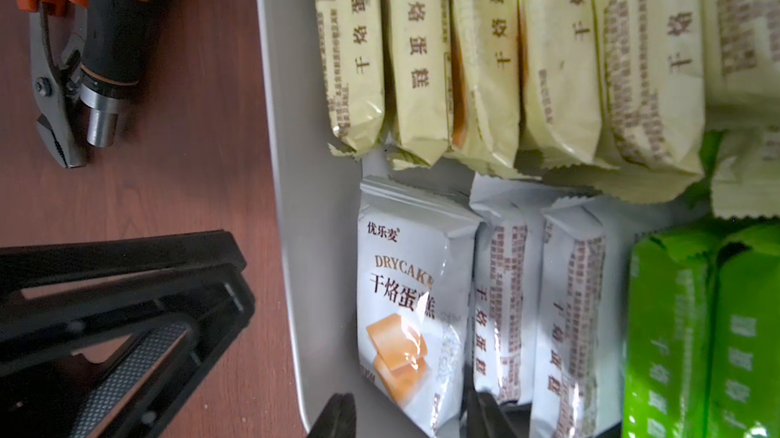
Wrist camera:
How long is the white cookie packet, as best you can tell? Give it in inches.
2.9
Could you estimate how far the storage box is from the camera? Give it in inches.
4.8
